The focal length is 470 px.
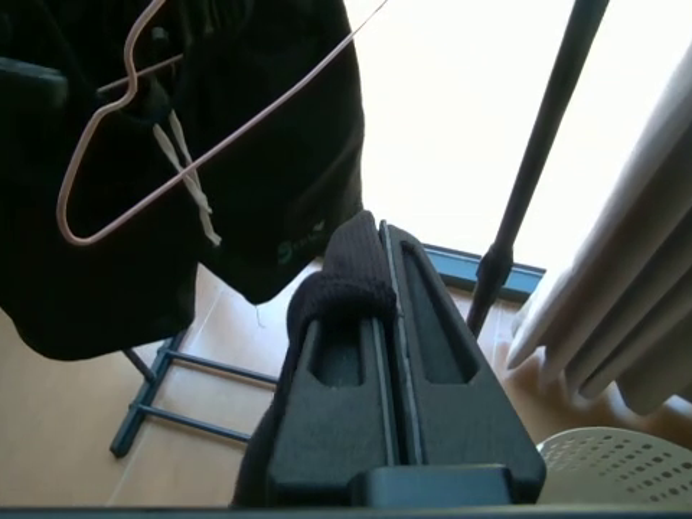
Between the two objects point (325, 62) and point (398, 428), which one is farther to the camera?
point (325, 62)

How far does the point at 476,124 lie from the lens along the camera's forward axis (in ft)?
3.61

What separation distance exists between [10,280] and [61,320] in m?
0.09

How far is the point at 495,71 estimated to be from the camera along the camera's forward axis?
0.97m

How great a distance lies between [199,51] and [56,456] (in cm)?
121.3

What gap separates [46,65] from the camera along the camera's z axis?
0.38 m

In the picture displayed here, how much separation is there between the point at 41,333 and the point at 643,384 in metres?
1.25

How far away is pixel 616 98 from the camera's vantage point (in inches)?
36.82

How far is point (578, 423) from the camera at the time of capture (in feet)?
4.02

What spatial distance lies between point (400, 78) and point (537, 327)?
25.94 inches

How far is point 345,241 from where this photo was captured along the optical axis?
0.12 meters

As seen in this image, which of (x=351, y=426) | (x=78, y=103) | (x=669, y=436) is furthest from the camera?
(x=669, y=436)

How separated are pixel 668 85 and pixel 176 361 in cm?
129.5

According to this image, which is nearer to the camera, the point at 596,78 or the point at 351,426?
the point at 351,426

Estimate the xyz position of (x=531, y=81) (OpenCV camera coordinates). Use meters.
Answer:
(0.378, -0.365, 0.964)

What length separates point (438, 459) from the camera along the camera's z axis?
72mm

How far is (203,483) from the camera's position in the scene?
1174mm

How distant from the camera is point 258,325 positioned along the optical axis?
4.634ft

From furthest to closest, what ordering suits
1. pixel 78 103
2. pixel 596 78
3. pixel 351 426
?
pixel 596 78 → pixel 78 103 → pixel 351 426

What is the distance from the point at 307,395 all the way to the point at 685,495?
1.19 meters

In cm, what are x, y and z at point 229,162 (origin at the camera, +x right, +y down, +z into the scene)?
(-13.4, -11.1, 53.6)

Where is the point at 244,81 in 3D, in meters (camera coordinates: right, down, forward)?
(-0.106, -0.185, 0.487)
